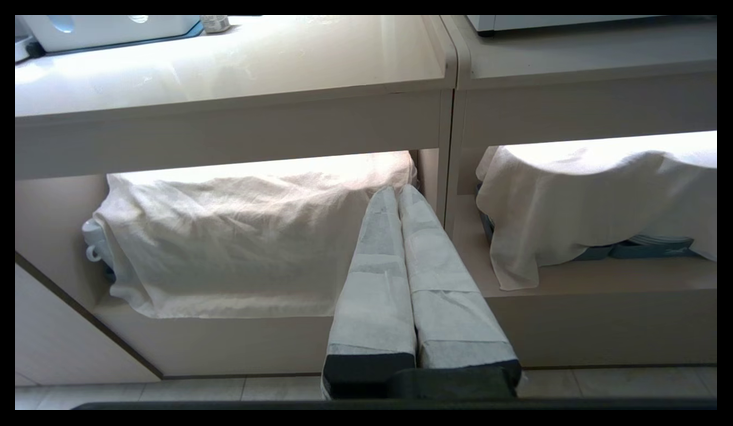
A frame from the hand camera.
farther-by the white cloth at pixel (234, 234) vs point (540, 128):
292 millimetres
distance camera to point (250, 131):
487 millimetres
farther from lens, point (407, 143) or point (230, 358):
Point (230, 358)
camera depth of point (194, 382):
1091 millimetres
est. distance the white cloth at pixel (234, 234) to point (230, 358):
425 millimetres
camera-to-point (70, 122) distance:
478 millimetres
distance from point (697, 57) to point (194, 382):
1339 millimetres
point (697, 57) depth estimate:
420 millimetres
